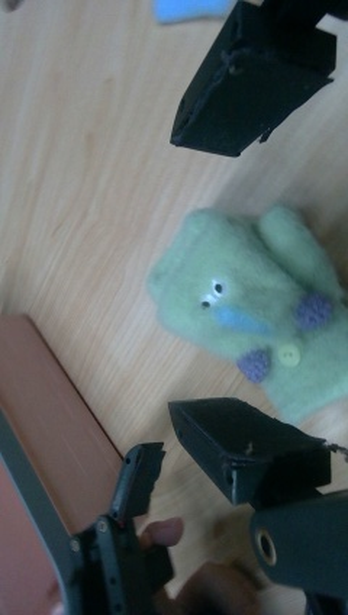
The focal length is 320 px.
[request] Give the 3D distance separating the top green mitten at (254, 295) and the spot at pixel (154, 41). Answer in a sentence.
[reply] The straight-line distance between the top green mitten at (254, 295) and the spot at pixel (154, 41) is 18.9 centimetres.
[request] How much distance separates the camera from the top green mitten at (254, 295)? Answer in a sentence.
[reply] Relative to the camera, the top green mitten at (254, 295) sits at a depth of 13.9 centimetres.
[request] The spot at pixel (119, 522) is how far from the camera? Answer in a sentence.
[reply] The camera is separated from the spot at pixel (119, 522) by 16.4 centimetres.
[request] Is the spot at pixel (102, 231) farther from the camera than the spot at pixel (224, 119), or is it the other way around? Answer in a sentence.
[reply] Of the spot at pixel (102, 231) and the spot at pixel (224, 119), the one with the larger depth is the spot at pixel (102, 231).
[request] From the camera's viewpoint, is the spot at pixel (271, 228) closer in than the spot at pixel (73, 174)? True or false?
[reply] True.
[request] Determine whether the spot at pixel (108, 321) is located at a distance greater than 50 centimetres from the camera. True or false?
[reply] False.
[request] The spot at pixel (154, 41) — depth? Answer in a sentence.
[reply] Looking through the camera, the spot at pixel (154, 41) is about 20.6 centimetres away.
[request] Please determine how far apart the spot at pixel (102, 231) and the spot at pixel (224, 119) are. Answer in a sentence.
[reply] The segment joining the spot at pixel (102, 231) and the spot at pixel (224, 119) has a length of 19.3 centimetres.
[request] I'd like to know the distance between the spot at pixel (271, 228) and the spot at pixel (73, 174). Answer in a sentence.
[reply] The estimated distance from the spot at pixel (73, 174) to the spot at pixel (271, 228) is 19.7 centimetres.
